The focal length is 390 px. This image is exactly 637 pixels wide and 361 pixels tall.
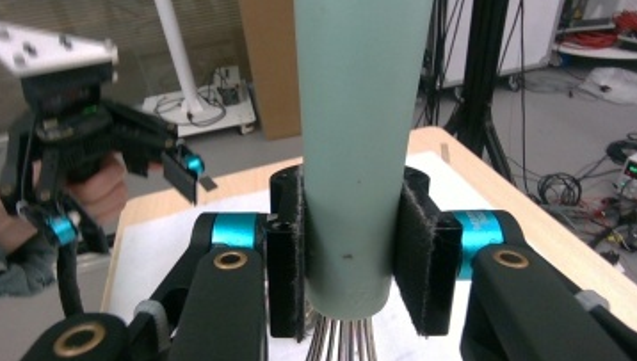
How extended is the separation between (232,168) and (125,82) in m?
1.152

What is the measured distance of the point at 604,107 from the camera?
6.689 ft

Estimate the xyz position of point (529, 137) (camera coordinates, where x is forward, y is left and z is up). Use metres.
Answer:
(1.887, -1.013, 0.206)

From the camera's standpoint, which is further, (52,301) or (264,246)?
(52,301)

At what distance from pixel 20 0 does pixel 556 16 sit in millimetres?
2955

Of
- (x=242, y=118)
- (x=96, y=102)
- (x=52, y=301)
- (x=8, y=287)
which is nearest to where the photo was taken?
(x=96, y=102)

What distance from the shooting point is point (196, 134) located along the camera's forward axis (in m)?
2.197

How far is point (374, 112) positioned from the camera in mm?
73

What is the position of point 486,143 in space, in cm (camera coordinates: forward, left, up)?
(146.0, -62.5, 13.9)

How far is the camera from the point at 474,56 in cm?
133.2

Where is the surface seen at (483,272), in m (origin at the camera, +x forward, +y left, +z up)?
(0.066, -0.028, -0.016)

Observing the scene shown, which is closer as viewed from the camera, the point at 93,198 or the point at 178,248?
the point at 93,198

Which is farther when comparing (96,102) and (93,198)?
(93,198)

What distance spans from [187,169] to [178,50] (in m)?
2.003

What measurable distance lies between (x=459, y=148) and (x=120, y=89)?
7.861ft

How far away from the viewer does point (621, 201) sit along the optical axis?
141.8cm

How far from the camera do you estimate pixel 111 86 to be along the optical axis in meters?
2.418

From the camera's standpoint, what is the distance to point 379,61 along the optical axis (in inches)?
2.71

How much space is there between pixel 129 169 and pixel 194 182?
0.078 meters

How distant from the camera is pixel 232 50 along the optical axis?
95.66 inches

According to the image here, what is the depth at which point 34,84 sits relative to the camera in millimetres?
228

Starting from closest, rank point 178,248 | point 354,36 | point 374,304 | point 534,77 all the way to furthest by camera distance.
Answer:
point 354,36
point 374,304
point 178,248
point 534,77

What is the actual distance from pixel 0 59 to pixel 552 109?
2.369 meters
